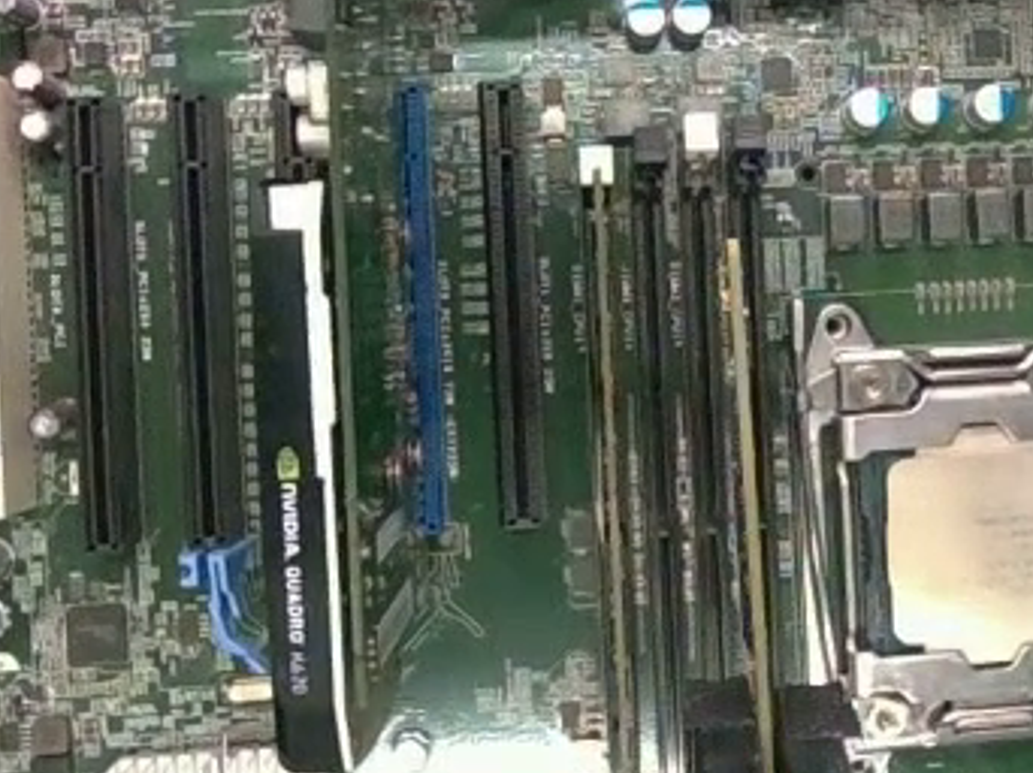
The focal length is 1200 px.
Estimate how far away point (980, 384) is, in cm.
25.1
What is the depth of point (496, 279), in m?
0.244
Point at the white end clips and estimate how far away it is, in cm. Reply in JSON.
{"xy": [702, 131], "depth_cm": 23.4}
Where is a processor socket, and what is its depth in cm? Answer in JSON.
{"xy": [983, 538], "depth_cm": 24.8}
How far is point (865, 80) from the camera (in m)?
0.255
